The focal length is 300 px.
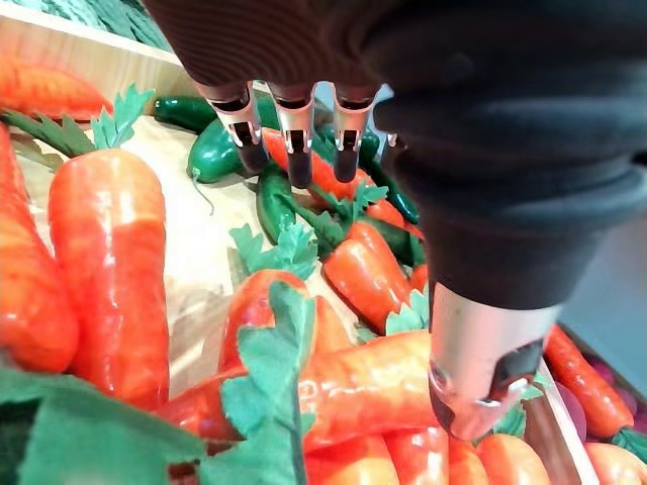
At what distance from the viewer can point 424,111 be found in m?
0.049

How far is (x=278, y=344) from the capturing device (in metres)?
0.104

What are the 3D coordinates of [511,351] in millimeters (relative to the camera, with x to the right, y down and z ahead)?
(36, 20, 61)

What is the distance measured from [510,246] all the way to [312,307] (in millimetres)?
93

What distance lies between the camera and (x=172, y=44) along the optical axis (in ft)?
0.262

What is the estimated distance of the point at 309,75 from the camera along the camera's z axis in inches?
3.33

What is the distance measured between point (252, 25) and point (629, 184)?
0.078 meters

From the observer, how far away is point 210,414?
8.3cm

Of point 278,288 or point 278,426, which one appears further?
point 278,288

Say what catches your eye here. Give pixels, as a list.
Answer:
- carrot [374,388]

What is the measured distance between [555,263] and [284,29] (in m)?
0.073

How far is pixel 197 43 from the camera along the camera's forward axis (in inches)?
3.03

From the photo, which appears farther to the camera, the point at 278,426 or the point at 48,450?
the point at 278,426

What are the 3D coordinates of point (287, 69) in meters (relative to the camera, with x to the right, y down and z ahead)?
(-0.012, -0.049, 0.082)

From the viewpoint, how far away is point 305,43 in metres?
0.072

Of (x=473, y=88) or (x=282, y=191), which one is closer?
(x=473, y=88)

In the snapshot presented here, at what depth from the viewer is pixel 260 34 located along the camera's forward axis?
71mm

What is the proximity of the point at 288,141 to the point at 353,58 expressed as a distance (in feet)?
0.362
